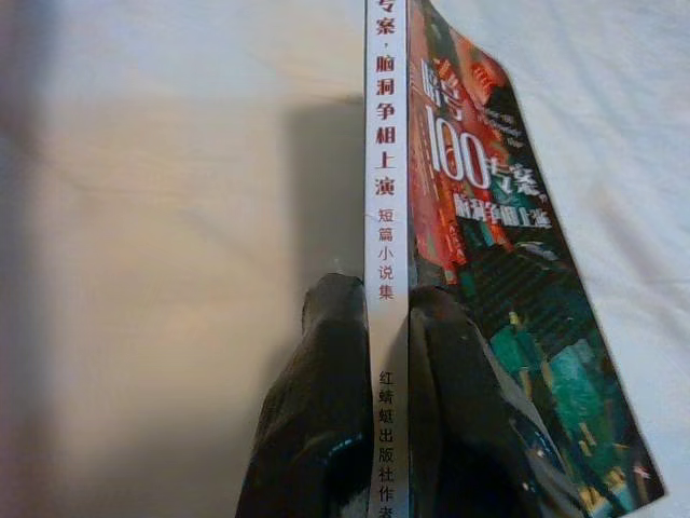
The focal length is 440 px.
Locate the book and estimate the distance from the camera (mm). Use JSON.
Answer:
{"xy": [508, 302], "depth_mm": 153}

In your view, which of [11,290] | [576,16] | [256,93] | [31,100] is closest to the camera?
[11,290]

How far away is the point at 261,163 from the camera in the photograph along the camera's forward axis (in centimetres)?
17.5

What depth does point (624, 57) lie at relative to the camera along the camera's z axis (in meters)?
0.31

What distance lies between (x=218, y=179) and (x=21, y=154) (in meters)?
0.06

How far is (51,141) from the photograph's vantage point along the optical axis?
6.02 inches

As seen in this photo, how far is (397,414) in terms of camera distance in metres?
0.08

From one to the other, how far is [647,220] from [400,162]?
7.80 inches

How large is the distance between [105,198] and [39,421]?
72 millimetres

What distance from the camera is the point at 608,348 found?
177 millimetres

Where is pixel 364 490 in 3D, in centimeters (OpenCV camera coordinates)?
(0.2, 3.5, 6.6)

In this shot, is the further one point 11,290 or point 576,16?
point 576,16

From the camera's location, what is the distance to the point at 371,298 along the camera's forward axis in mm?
89

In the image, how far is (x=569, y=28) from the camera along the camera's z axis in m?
0.31

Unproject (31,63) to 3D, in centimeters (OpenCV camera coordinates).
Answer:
(-12.0, -7.4, 16.5)

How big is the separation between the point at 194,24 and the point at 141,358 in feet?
0.51

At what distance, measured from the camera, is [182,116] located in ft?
0.57

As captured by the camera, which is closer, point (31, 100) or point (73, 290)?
point (73, 290)
